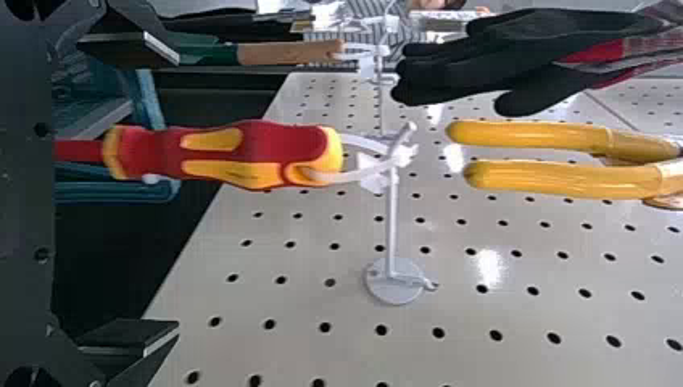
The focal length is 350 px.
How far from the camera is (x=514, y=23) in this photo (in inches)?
11.04

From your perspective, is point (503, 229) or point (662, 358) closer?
point (662, 358)

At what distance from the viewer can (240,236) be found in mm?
236

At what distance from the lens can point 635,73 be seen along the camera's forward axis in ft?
0.81

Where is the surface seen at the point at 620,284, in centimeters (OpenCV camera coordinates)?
(15.9, 5.4, 20.1)

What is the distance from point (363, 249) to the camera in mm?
226

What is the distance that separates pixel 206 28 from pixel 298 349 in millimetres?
411

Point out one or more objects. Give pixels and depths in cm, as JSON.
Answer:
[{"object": "screwdriver", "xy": [240, 153], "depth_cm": 13.9}]

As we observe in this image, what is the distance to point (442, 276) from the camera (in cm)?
20.7

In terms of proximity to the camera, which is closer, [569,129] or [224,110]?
[569,129]

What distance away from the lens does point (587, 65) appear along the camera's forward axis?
25.5 centimetres

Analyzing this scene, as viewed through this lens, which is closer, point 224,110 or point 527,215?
point 527,215

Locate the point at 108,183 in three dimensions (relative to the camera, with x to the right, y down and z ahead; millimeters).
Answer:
(-155, -6, 226)

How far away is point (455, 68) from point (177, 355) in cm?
24.8

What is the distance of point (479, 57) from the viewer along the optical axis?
0.841 ft

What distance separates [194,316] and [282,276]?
51 mm

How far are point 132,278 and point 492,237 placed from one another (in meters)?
0.23

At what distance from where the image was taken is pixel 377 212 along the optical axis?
0.26m
